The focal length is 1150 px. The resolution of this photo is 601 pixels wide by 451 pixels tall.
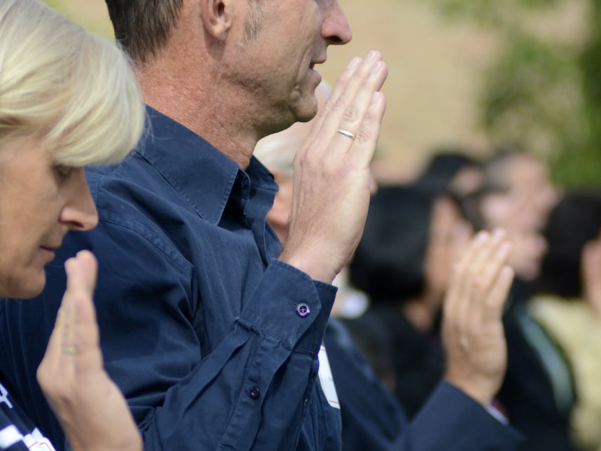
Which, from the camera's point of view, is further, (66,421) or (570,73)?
(570,73)

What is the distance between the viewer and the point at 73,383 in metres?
1.37

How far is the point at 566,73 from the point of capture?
14.6 meters

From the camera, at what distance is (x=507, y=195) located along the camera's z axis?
5.56m

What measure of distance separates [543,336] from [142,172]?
3016 mm

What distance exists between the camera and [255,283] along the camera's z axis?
1.89 m

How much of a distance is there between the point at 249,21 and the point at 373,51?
9.5 inches

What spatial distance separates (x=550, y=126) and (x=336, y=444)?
14178 mm

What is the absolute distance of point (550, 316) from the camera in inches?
200

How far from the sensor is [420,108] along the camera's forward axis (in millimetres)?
22798

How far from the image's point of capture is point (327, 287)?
1.70 metres

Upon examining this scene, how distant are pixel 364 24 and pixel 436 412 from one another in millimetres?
20428

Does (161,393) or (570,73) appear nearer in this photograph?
(161,393)

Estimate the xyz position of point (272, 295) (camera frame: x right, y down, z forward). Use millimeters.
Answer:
(-40, 101, 1663)

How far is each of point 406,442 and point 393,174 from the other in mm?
5960

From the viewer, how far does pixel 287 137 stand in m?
2.91

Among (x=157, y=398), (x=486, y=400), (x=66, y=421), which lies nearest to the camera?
(x=66, y=421)

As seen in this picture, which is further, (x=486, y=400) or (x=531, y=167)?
(x=531, y=167)

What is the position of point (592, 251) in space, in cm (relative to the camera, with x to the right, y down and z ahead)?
(137, 12, 535)

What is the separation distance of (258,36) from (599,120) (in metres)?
12.7

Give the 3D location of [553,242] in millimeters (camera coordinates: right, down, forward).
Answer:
(1169, 79, 5280)

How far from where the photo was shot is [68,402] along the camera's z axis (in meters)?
1.38

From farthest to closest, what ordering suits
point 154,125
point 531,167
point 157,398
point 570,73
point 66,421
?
point 570,73 > point 531,167 > point 154,125 > point 157,398 > point 66,421
